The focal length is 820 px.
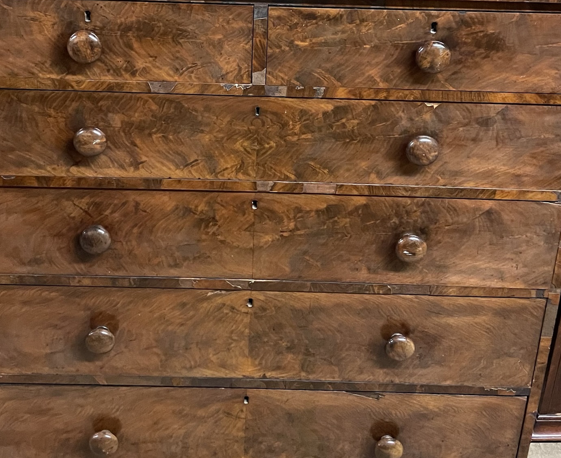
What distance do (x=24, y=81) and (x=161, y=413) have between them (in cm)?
66

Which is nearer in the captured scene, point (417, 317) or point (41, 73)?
point (41, 73)

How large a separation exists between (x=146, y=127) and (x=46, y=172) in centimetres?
18

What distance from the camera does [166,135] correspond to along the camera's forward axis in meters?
1.29

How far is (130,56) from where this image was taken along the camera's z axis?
123 centimetres

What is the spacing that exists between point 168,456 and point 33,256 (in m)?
0.47

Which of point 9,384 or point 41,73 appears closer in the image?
point 41,73

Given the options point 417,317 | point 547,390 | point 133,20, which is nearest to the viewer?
point 133,20

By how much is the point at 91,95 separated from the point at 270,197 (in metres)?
0.33

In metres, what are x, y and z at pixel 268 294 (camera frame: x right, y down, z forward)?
(-0.02, 0.11, 1.42)

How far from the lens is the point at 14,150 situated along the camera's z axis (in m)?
1.29

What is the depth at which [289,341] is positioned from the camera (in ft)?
4.80

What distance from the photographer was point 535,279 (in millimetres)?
1420

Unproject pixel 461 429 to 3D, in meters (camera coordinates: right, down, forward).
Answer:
(0.34, 0.38, 1.55)

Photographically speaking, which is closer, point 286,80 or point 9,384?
point 286,80

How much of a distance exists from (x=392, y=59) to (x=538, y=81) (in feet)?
0.75

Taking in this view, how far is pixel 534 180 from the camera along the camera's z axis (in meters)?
1.34

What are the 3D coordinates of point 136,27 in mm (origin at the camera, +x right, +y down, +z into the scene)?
(-214, -300, 1204)

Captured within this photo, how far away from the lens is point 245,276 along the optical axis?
1406 mm

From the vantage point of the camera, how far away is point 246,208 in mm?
1349

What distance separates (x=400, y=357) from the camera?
144 centimetres

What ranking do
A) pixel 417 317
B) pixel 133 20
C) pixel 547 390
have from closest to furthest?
1. pixel 133 20
2. pixel 417 317
3. pixel 547 390

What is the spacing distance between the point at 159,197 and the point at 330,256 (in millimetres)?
306
